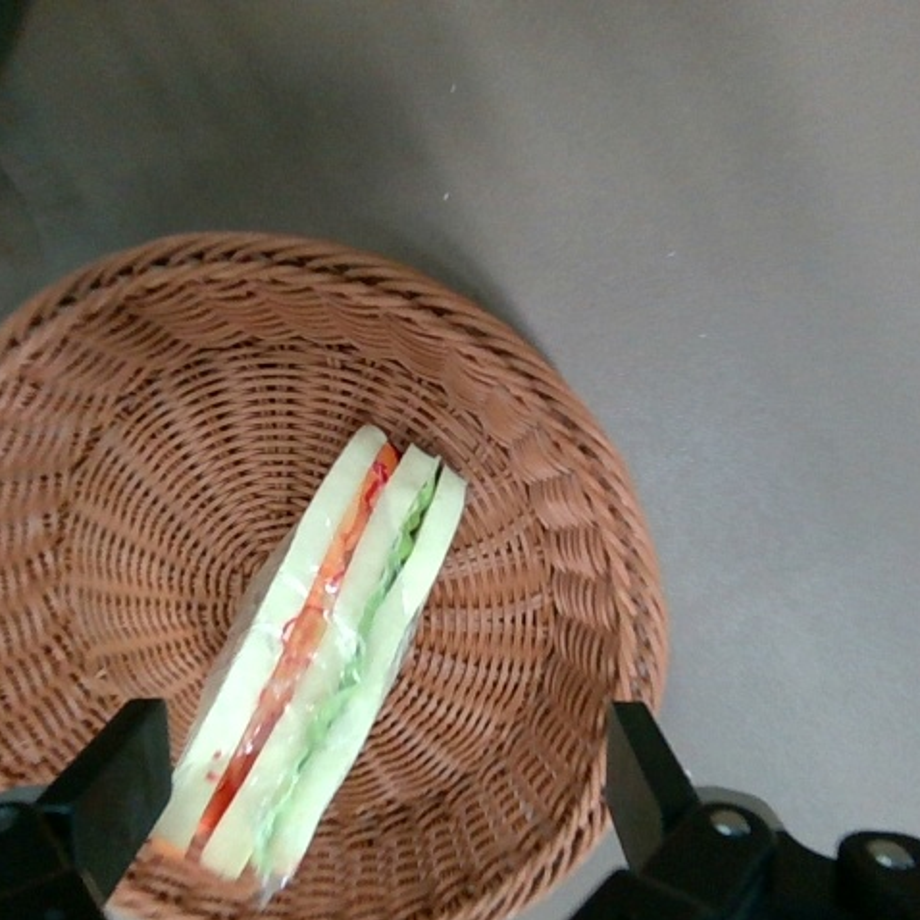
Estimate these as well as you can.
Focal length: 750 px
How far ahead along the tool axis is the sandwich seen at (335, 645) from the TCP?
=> ~0.07 meters.
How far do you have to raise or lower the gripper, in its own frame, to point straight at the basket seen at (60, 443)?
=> Up: 0.04 meters.
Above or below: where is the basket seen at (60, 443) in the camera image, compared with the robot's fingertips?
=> Above.
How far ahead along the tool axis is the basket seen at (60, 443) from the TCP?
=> ~0.15 meters.
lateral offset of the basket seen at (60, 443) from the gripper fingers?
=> Left: 0.15 meters.
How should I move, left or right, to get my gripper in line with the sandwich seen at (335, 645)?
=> Left.
